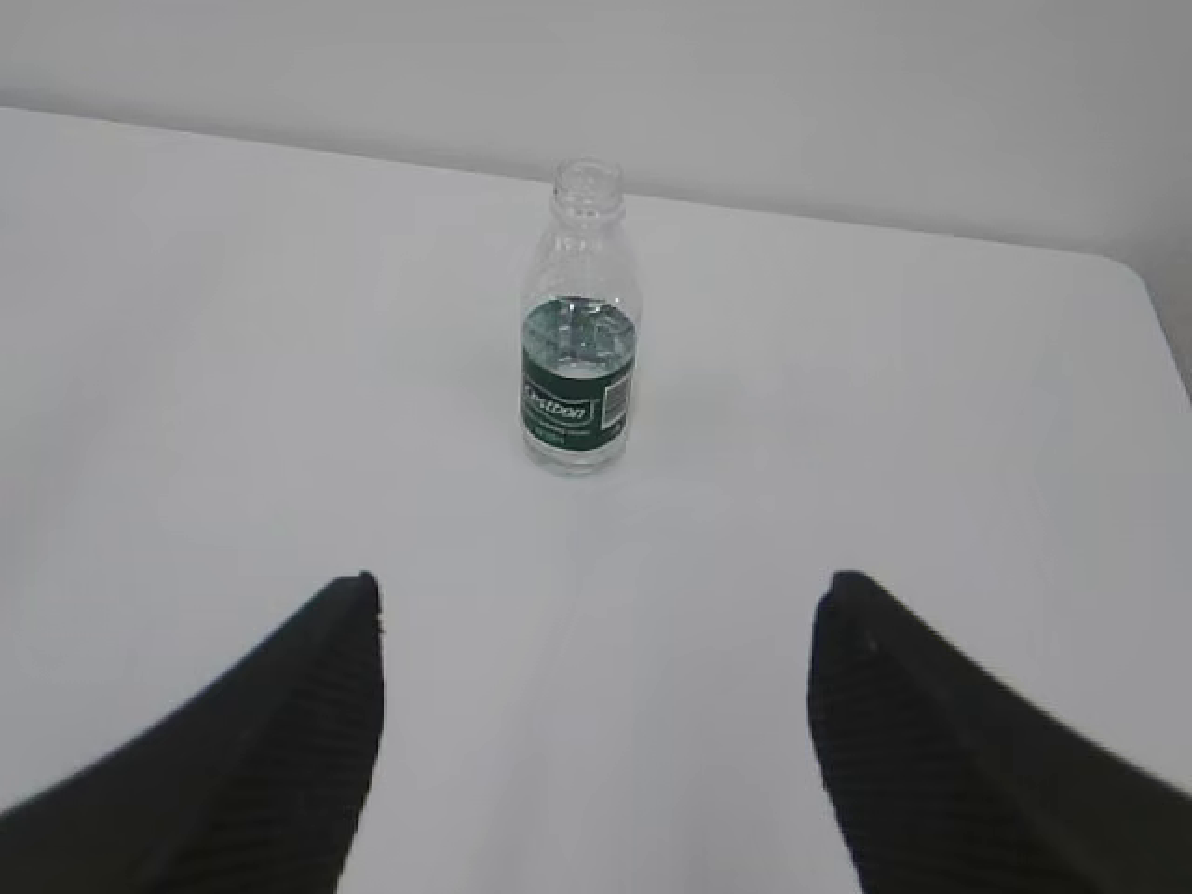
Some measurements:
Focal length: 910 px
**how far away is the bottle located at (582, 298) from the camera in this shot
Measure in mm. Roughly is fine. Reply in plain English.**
The estimated depth of the bottle located at (582, 298) from the camera is 414 mm.

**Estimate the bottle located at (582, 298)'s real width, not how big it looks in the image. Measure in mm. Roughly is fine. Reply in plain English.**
A grasp on the bottle located at (582, 298) requires a jaw opening of about 56 mm.

